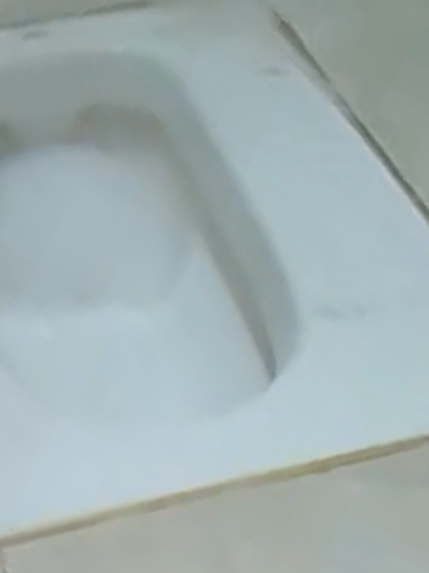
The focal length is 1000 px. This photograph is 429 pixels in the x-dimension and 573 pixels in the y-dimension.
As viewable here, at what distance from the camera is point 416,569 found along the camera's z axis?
0.521 metres

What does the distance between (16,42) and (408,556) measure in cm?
59.8

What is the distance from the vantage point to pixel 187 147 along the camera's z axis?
2.691ft

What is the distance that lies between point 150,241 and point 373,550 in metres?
0.353

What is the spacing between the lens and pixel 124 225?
81.5cm

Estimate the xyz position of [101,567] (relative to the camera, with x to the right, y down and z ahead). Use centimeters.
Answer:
(-5.9, 14.8, 50.9)

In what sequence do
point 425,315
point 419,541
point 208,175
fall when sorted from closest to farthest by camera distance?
point 419,541
point 425,315
point 208,175

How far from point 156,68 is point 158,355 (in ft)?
0.838

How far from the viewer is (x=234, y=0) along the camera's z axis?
96.0cm

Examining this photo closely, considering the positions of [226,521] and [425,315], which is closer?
[226,521]

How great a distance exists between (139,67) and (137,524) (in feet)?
1.559

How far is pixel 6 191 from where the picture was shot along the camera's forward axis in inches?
33.38

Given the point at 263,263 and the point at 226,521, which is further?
the point at 263,263

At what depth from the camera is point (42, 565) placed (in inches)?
19.84

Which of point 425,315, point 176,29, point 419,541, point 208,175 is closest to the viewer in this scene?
point 419,541

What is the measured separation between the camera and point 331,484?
553 millimetres

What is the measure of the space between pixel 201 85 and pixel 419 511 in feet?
1.537

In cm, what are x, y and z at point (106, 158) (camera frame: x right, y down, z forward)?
(-9.2, -10.7, 85.0)

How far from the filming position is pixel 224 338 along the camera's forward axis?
778 mm

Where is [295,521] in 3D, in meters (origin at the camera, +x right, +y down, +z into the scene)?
(0.044, 0.128, 0.539)

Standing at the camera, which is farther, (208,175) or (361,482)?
(208,175)

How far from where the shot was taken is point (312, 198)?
2.480ft

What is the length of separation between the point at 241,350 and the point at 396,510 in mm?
252
